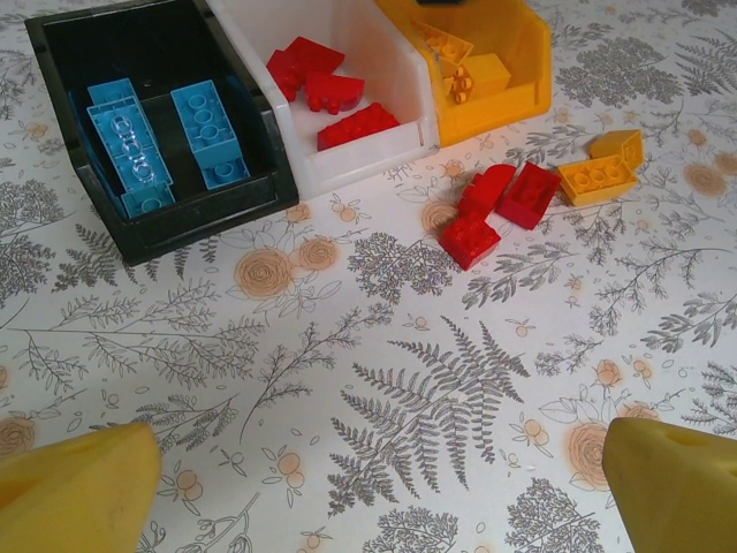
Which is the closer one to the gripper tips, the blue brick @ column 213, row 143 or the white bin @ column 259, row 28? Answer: the blue brick
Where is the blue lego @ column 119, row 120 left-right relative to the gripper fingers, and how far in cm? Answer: left 18.0 cm
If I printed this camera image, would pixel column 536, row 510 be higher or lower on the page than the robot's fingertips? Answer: lower
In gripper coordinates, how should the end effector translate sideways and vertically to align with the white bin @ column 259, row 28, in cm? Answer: left 10.0 cm / up 9.7 cm
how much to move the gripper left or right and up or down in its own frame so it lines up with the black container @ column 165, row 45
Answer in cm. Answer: left 16.7 cm / up 8.3 cm
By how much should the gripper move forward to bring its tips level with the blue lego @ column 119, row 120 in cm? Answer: 25.8 cm
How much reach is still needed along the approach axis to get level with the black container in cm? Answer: 32.6 cm
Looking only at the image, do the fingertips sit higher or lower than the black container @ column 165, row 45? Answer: lower
